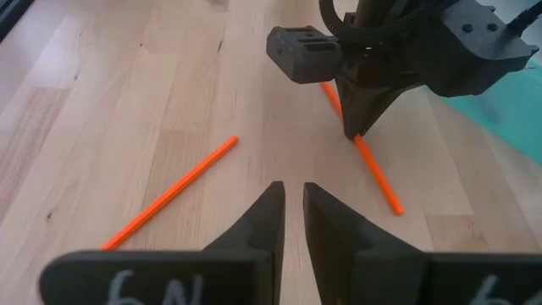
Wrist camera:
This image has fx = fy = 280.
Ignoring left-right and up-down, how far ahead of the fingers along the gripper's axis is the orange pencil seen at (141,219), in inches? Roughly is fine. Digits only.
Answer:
3
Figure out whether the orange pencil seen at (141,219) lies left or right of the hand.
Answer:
left
